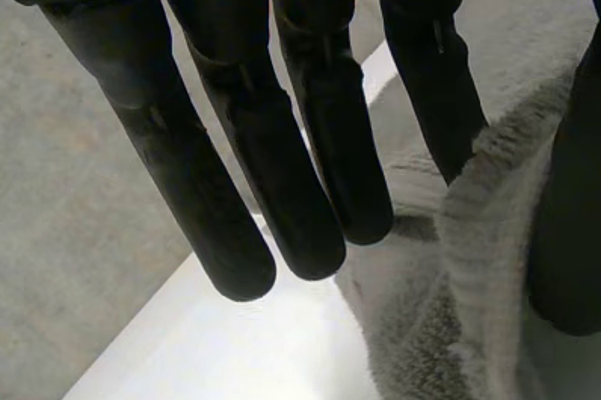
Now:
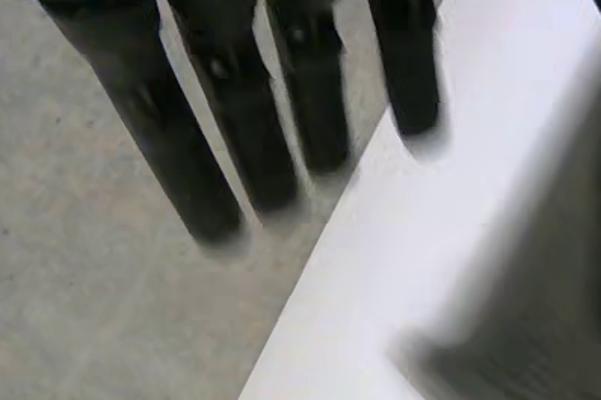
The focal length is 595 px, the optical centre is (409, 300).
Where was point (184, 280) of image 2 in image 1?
[103, 209]
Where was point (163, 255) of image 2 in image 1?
[89, 184]
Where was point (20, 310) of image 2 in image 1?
out of view
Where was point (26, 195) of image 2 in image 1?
out of view
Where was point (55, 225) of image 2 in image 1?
out of view
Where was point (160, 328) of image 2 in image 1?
[71, 246]
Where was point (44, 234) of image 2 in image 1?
out of view
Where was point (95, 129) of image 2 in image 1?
[55, 60]
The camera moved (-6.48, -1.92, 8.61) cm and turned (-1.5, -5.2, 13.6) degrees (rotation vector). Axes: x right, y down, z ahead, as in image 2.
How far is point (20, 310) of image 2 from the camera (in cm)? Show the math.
Match in image 1: out of view, so can't triangulate
Depth by eye: about 46.2 cm
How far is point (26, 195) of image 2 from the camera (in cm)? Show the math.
Match in image 1: out of view, so can't triangulate
Depth by eye: about 44.8 cm
